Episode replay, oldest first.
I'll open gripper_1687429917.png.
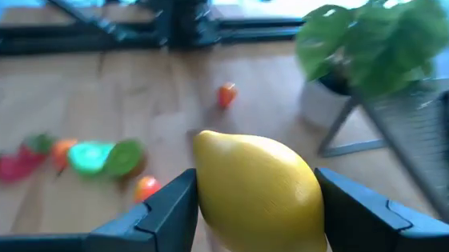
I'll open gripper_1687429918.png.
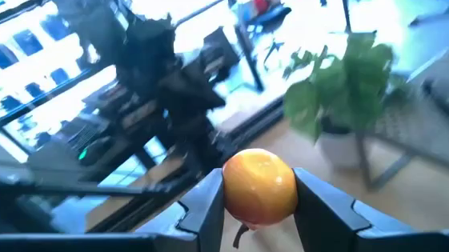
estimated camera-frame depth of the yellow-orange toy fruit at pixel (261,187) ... 9 cm
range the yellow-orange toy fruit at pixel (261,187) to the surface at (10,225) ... 57 cm
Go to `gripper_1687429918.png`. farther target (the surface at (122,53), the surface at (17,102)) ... the surface at (17,102)
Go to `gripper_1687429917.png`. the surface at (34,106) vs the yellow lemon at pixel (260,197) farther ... the surface at (34,106)
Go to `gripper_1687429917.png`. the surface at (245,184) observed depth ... 8 cm
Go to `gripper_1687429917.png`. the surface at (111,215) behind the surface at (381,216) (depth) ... 25 cm
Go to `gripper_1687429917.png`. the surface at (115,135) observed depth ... 39 cm
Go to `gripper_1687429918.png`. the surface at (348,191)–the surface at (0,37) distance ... 347 cm
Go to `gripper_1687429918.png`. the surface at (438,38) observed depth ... 208 cm
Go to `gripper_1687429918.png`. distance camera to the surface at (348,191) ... 41 cm
